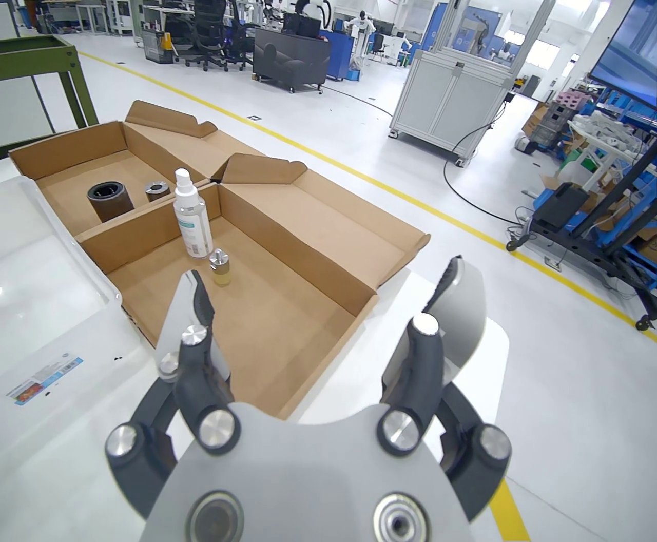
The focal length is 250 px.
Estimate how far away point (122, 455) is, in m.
0.06
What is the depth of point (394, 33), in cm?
658.6
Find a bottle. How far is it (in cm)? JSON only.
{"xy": [191, 215], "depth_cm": 32.6}
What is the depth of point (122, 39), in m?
4.06
